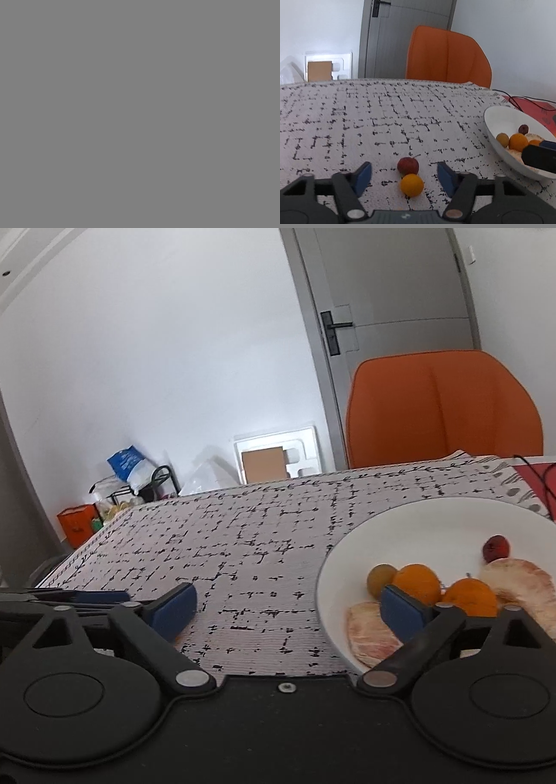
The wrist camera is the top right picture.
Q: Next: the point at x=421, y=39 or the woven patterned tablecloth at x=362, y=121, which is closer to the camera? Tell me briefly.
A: Pretty sure it's the woven patterned tablecloth at x=362, y=121.
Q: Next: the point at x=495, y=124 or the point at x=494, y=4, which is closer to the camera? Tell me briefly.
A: Pretty sure it's the point at x=495, y=124.
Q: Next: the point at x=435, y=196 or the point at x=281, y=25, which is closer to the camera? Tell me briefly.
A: Pretty sure it's the point at x=435, y=196.
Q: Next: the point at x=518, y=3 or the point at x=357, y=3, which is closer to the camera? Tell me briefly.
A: Pretty sure it's the point at x=518, y=3.
